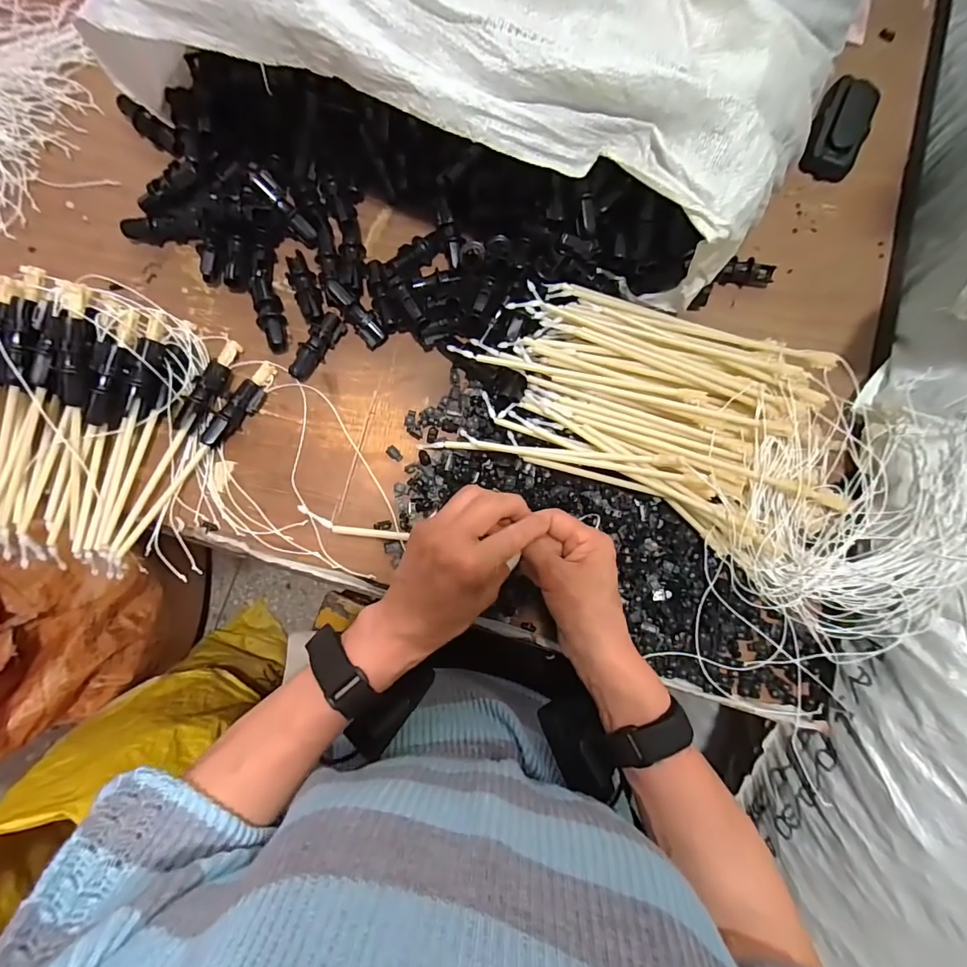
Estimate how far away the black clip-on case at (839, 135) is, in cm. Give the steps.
Edge pixels: (861, 78), (817, 181)
Physical size ≈ 11.5 cm
Size in pixels = sqrt((861 - 817)^2 + (181 - 78)^2) = 112 px
Focal length ≈ 470 px
Depth = focal length * physical size / size in pixels = 470 * 11.5 / 112 = 48.3 cm
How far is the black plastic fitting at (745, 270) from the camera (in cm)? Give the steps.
Edge pixels: (715, 277), (773, 281)
Physical size ≈ 5.7 cm
Size in pixels = sqrt((773 - 715)^2 + (281 - 277)^2) = 58 px
Depth = focal length * physical size / size in pixels = 470 * 5.7 / 58 = 46.2 cm
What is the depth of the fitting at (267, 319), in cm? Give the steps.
Edge pixels: (259, 276), (279, 354)
Physical size ≈ 7.4 cm
Size in pixels = sqrt((279 - 259)^2 + (354 - 276)^2) = 81 px
Depth = focal length * physical size / size in pixels = 470 * 7.4 / 81 = 42.9 cm
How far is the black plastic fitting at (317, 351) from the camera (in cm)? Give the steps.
Edge pixels: (339, 316), (291, 377)
Physical size ≈ 7.1 cm
Size in pixels = sqrt((339 - 291)^2 + (377 - 316)^2) = 78 px
Depth = focal length * physical size / size in pixels = 470 * 7.1 / 78 = 42.8 cm
